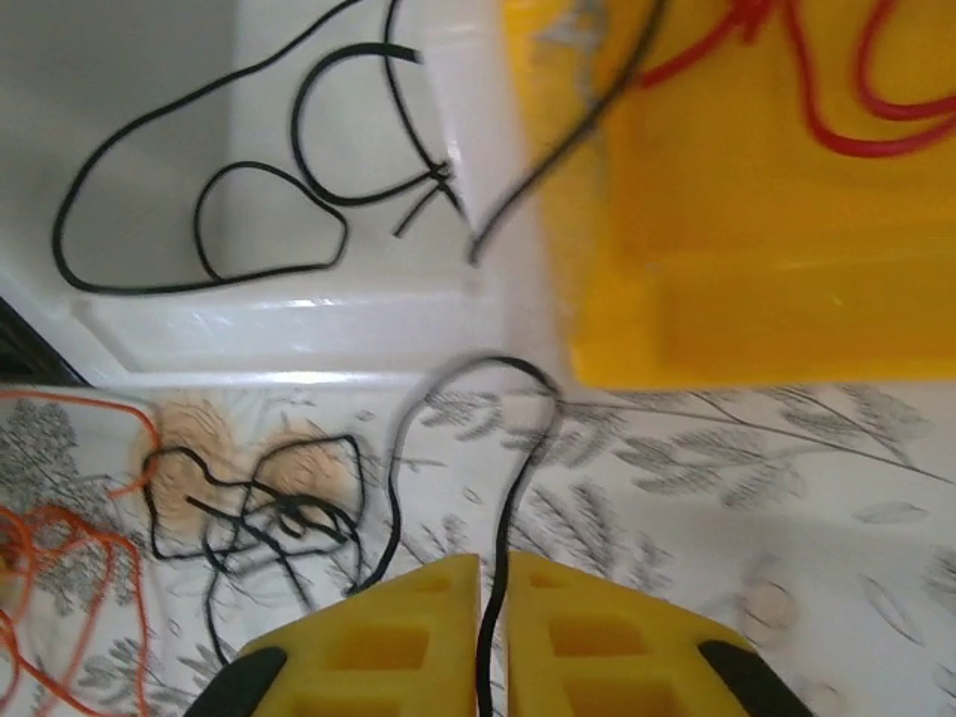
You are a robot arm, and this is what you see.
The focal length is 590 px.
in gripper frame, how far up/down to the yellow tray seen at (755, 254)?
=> 5.0 centimetres up
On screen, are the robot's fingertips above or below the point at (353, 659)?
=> above
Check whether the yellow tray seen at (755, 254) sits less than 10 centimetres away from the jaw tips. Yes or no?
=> yes
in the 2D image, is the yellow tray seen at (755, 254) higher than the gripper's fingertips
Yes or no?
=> yes
